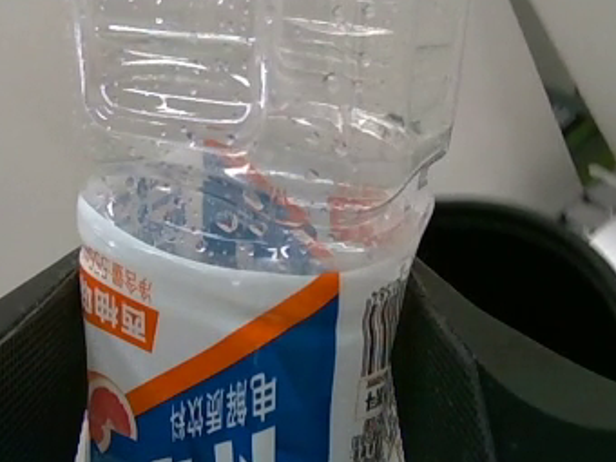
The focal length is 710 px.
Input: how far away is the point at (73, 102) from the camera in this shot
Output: 20.2 in
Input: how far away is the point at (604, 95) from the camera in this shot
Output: 25.1 in
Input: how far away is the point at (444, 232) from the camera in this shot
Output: 13.5 in
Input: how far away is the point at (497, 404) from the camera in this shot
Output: 3.1 in
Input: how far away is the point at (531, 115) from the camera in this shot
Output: 27.1 in
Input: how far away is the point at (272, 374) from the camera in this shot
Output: 4.4 in
